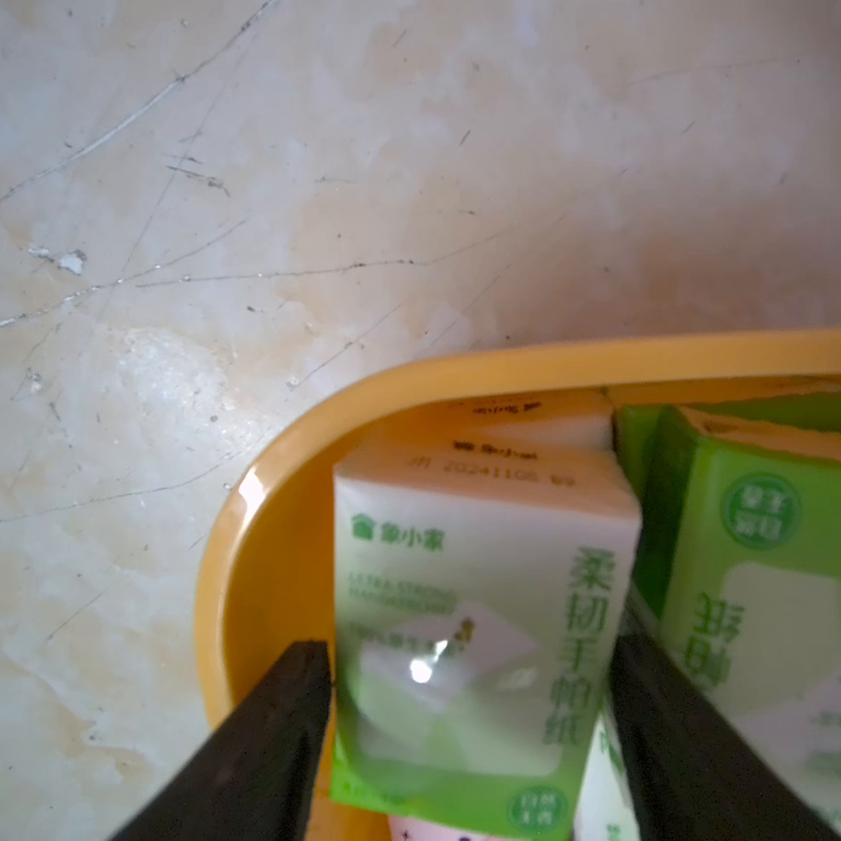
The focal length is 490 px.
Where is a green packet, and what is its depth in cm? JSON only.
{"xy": [486, 536], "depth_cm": 8.1}
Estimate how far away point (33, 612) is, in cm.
16.3
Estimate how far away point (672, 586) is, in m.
0.087
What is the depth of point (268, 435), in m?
0.145
